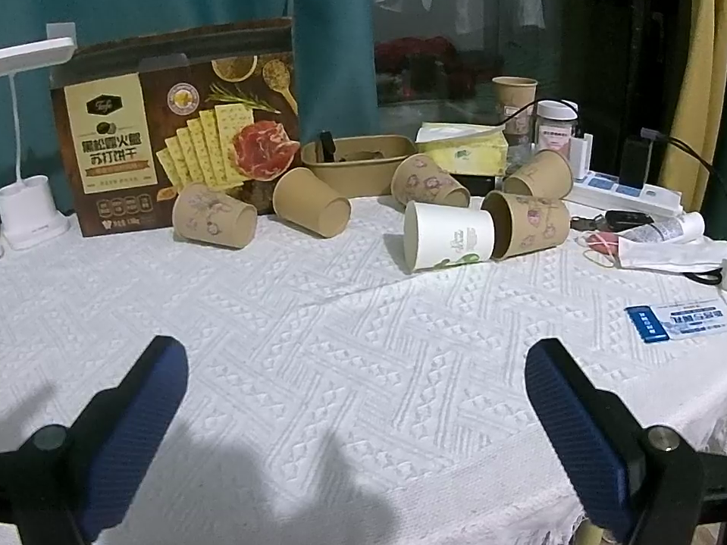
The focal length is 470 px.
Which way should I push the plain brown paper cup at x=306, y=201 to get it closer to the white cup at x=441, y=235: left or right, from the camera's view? right
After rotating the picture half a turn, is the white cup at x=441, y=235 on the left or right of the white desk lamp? left
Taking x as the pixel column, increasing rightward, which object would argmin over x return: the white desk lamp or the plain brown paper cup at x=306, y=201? the white desk lamp
